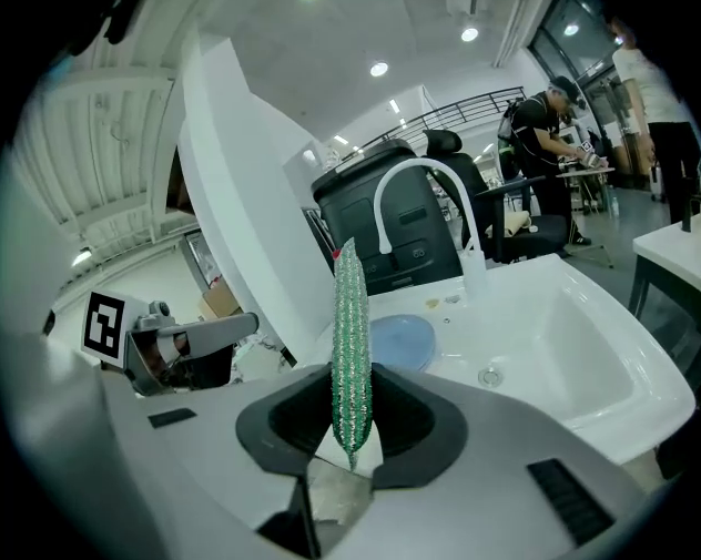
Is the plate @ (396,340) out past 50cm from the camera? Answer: no
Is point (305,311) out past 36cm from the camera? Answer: yes
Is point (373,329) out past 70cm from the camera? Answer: no
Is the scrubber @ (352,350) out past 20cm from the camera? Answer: no
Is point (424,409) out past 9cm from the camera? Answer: no
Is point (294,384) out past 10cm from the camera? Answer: no
